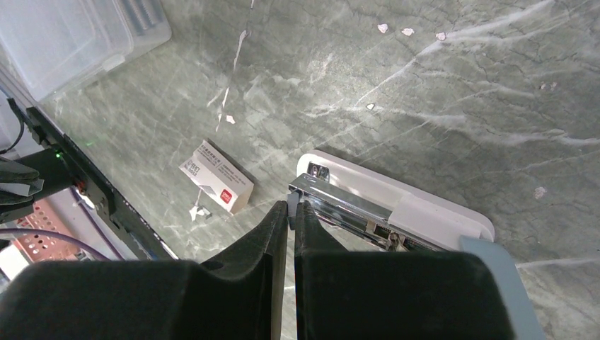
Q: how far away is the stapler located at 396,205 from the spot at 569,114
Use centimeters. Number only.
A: 7.4
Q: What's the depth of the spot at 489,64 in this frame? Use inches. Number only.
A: 4.5
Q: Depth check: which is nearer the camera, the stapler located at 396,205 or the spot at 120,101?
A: stapler located at 396,205
